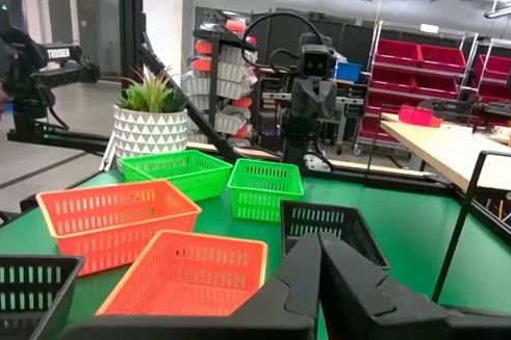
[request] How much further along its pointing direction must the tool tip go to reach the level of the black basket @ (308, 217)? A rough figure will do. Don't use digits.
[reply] thirty-three centimetres
